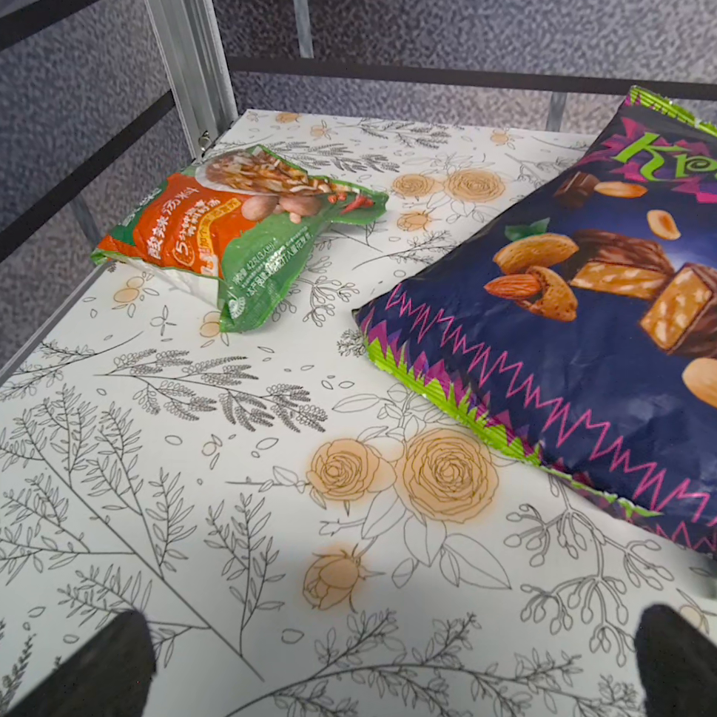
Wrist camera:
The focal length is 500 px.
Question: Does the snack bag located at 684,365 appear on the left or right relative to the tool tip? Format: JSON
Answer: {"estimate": "right"}

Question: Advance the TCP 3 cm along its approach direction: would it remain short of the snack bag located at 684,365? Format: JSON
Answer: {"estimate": true}

